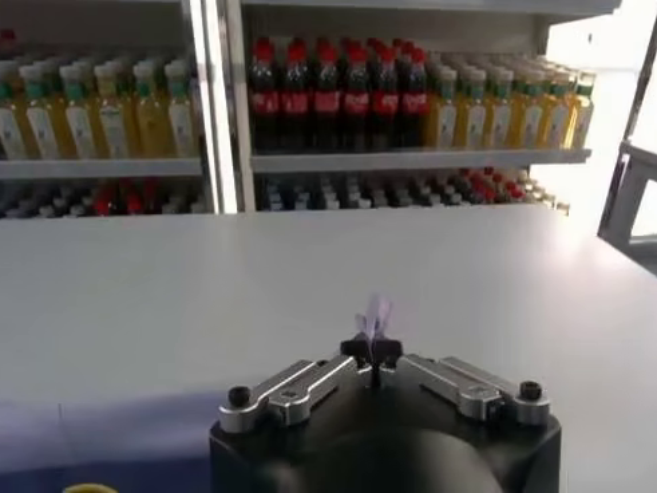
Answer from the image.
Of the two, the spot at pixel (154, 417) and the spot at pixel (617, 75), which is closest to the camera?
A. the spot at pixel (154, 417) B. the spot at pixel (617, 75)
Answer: A
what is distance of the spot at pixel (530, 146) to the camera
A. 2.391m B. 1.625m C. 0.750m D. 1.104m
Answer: D
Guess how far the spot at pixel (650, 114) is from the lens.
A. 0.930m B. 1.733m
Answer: B
